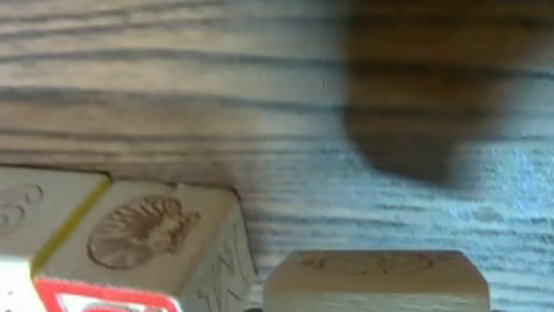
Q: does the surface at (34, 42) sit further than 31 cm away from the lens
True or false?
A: False.
